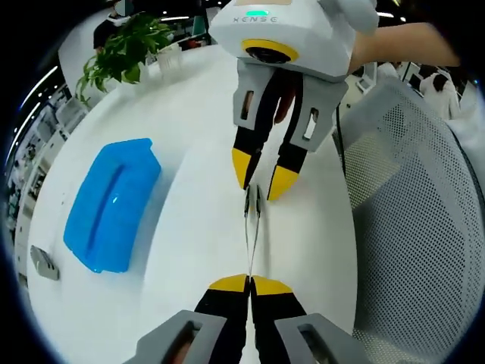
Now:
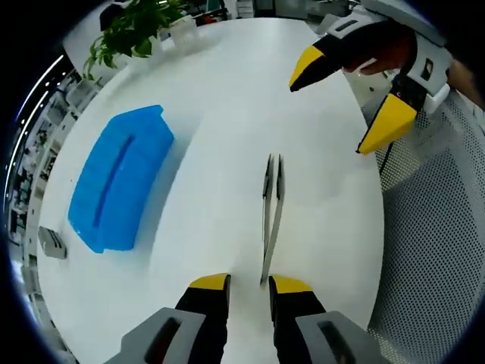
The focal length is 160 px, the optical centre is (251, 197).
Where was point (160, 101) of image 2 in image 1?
[148, 133]
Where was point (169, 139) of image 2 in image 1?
[157, 169]
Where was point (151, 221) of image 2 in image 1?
[144, 245]
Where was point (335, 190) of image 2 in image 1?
[309, 208]
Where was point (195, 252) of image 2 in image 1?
[185, 271]
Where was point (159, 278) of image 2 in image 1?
[153, 297]
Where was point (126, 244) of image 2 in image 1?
[122, 266]
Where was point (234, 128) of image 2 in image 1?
[216, 158]
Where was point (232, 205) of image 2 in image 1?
[216, 229]
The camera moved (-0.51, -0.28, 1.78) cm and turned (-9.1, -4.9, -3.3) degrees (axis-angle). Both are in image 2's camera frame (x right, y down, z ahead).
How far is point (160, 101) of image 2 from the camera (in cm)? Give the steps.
In image 1: (148, 133)
Lens distortion: too large to triangulate
Estimated depth ≈ 22.3 cm
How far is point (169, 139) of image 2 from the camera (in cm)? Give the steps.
In image 1: (157, 169)
Lens distortion: too large to triangulate
Estimated depth ≈ 17.2 cm
